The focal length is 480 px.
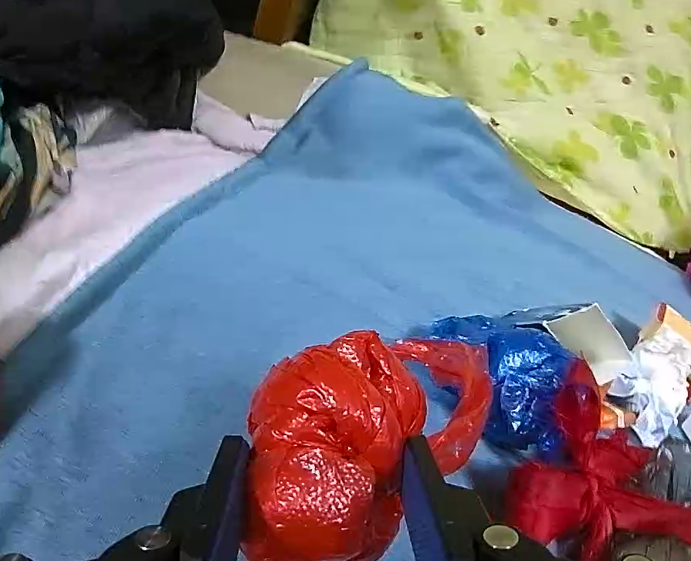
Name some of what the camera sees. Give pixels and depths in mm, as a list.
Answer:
- knotted red plastic bag (333,454): 111 mm

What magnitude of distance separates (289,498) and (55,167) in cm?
36.4

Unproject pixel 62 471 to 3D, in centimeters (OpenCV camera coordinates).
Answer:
(-12.4, 8.1, 16.8)

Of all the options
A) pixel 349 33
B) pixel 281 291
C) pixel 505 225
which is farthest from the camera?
pixel 349 33

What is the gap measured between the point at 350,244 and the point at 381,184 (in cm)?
16.2

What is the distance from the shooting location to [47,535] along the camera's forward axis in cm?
14.3

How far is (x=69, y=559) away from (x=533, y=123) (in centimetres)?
88.0

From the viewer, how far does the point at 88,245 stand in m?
0.301

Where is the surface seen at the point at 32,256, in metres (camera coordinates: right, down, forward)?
(-0.218, -0.022, 0.281)

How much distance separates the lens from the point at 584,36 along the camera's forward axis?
2.631 feet

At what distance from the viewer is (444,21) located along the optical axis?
2.564ft

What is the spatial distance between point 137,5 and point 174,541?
0.421 metres

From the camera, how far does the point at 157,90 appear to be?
48.6 centimetres

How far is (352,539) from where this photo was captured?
0.101 meters

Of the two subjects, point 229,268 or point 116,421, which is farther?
point 229,268

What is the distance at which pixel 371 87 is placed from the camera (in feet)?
1.988

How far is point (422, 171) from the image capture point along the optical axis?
56.6 cm

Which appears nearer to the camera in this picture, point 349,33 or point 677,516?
point 677,516
